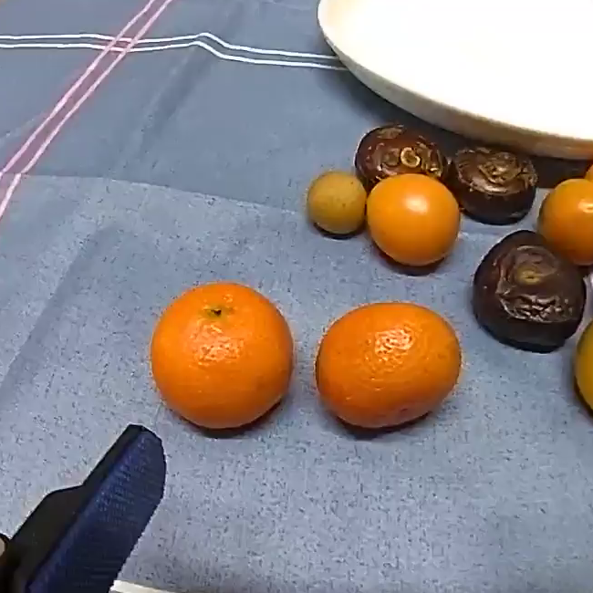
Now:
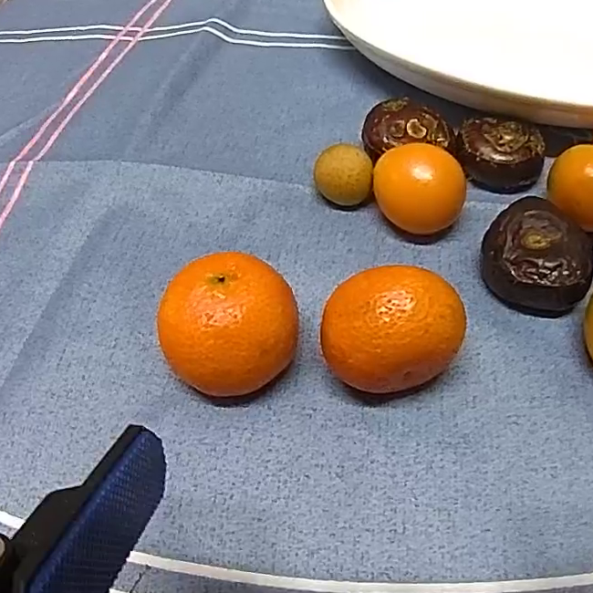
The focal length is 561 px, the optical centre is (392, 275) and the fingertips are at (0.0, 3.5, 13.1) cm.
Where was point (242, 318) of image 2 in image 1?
[239, 353]
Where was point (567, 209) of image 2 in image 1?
[560, 243]
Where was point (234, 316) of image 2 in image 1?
[232, 350]
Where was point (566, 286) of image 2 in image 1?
[559, 323]
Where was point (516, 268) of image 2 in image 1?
[510, 304]
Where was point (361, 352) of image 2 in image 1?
[359, 390]
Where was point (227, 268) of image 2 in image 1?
[224, 301]
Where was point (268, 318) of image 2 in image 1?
[266, 353]
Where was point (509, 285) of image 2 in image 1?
[502, 320]
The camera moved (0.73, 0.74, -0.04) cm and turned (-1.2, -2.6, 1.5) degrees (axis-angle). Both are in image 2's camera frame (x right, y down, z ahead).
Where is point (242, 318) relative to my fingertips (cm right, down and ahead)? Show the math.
Match in image 1: (239, 353)
Lens distortion: small
With the camera's turn undone = (239, 353) rotated by (1.2, 2.6, -1.5) degrees = (268, 344)
Shift in x = 268 - 242 = 26 px
Pixels from centre = 268 - 392 = -124 px
Depth = (focal length * move right - pixels from centre * move ahead) / shift = (561 * 0.73 - (-124) * (-0.04)) / 26 = (409.53 - 4.96) / 26 = 404.57 / 26 = 15.6 cm
Right of the camera = (x - centre x) * depth / focal length = (242 - 392) * 15.6 / 561 = -4.2 cm
Down from the camera = (y - centre y) * depth / focal length = (318 - 275) * 15.6 / 561 = 1.2 cm
Offset = (right, down, depth) - fingertips = (-4.2, 1.2, 15.6) - (0.0, 3.5, 13.1) = (-4.2, -2.3, 2.5) cm
Between the fingers? no
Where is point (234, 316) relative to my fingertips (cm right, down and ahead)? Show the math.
Match in image 1: (232, 350)
Lens distortion: small
With the camera's turn undone = (232, 350) rotated by (1.2, 2.6, -1.5) degrees = (261, 341)
Shift in x = 261 - 234 = 27 px
Pixels from centre = 261 - 392 = -131 px
Depth = (focal length * move right - pixels from centre * move ahead) / shift = (561 * 0.73 - (-131) * (-0.04)) / 27 = (409.53 - 5.24) / 27 = 404.29 / 27 = 15.0 cm
Right of the camera = (x - centre x) * depth / focal length = (234 - 392) * 15.0 / 561 = -4.2 cm
Down from the camera = (y - centre y) * depth / focal length = (316 - 275) * 15.0 / 561 = 1.1 cm
Offset = (right, down, depth) - fingertips = (-4.2, 1.1, 15.0) - (0.0, 3.5, 13.1) = (-4.2, -2.4, 1.9) cm
Between the fingers? no
